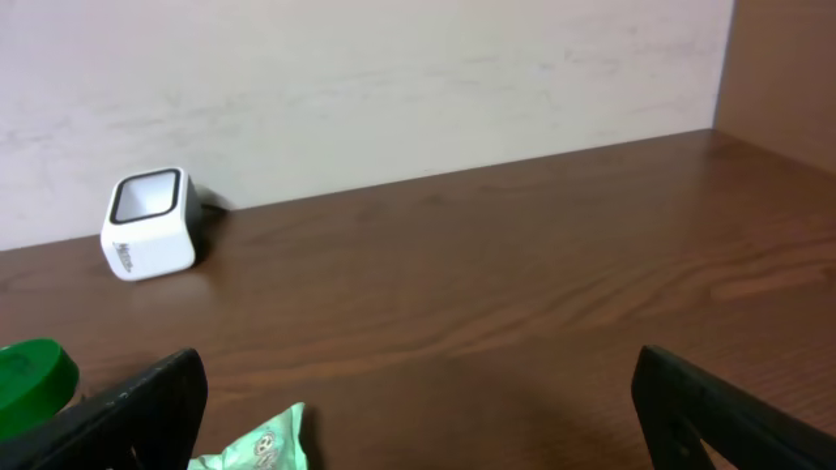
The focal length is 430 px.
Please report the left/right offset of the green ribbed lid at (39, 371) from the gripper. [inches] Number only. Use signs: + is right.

-8.4

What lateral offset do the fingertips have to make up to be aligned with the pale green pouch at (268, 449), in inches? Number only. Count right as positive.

-3.4

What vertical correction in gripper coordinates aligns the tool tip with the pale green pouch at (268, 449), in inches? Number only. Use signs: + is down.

5.9

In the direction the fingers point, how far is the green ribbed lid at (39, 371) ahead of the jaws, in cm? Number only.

11.2

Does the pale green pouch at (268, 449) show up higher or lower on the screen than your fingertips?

lower

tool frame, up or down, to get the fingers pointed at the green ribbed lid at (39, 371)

down

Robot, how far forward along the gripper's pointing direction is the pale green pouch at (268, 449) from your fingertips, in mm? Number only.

101

